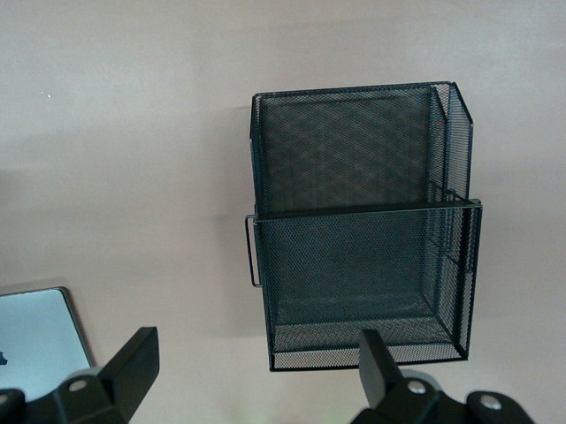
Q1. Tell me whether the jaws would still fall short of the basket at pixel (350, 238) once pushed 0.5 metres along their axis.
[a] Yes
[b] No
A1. b

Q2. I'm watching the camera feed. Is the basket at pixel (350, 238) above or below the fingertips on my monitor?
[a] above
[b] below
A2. a

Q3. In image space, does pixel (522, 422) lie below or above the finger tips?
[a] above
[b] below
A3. b

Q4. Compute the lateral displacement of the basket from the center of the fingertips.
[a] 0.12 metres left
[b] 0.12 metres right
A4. b

